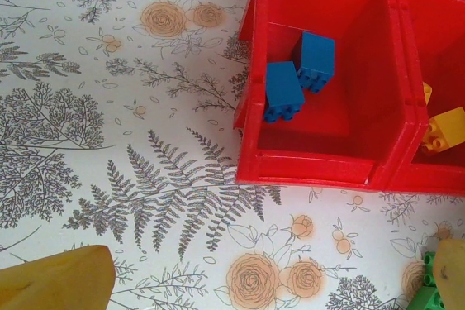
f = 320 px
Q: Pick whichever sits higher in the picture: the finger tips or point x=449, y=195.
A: point x=449, y=195
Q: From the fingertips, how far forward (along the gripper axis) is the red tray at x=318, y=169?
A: about 0.139 meters
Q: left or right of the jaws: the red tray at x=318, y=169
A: right
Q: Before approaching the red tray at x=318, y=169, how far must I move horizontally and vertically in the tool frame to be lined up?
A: 0.036 meters to the right and 0.053 meters down
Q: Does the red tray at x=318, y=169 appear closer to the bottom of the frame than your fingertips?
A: no
